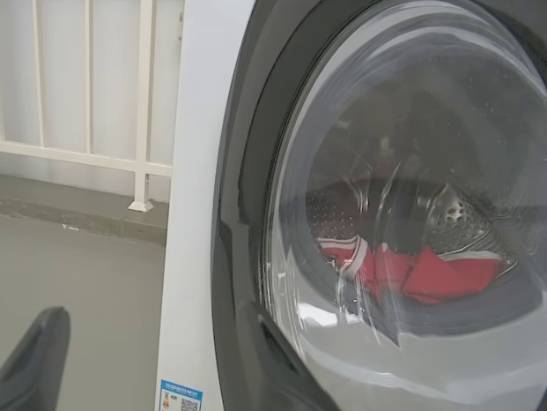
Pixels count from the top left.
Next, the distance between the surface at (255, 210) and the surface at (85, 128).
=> Approx. 88.8 centimeters.
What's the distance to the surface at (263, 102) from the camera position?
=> Approx. 40.9 centimeters.
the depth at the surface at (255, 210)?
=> Approx. 46.3 centimeters.
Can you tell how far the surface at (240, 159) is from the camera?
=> Approx. 44.9 centimeters.
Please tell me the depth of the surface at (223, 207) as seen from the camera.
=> Approx. 46.9 centimeters.
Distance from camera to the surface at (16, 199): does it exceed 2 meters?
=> No.
